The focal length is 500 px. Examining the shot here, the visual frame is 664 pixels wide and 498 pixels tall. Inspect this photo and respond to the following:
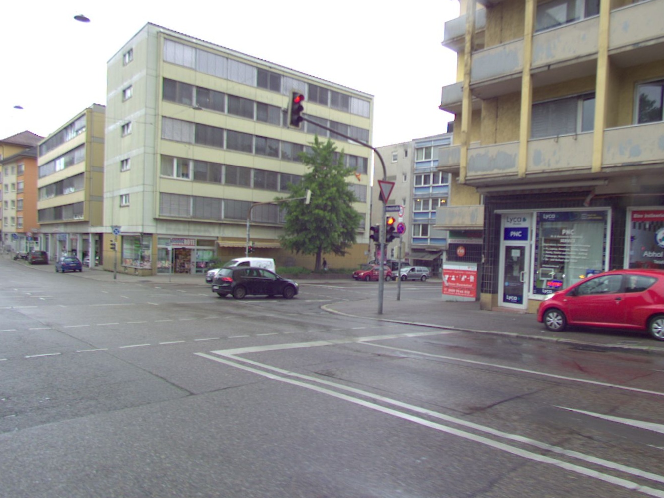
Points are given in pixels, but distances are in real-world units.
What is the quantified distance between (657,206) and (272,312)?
11.9 meters

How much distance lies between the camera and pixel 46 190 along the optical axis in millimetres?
69937

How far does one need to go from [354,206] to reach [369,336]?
42.9m

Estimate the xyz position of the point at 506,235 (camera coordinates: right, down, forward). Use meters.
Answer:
(5.91, -0.45, 16.49)

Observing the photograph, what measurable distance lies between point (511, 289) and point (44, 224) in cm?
6988

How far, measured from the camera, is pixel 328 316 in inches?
649

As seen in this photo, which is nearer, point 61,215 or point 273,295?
point 273,295

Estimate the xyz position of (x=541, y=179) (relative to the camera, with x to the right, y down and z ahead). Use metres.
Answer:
(6.10, -1.97, 14.18)

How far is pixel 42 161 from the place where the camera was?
234 feet

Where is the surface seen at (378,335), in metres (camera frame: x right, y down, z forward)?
(1.08, 1.91, 11.25)

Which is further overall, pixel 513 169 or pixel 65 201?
pixel 65 201

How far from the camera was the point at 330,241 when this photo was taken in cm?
4245

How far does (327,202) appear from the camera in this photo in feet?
138

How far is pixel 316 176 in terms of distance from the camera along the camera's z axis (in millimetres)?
45890

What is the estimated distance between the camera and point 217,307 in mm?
18886

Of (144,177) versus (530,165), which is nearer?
(530,165)

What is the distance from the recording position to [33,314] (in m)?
14.8

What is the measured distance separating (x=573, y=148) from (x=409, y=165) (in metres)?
45.2

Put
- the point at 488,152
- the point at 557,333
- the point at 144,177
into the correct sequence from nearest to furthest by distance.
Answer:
the point at 557,333 → the point at 488,152 → the point at 144,177

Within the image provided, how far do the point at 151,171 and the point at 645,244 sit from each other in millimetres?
36011

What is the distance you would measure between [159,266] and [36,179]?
5458 centimetres

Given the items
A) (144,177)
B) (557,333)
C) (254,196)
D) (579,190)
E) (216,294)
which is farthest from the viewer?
(254,196)

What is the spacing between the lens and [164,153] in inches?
1610
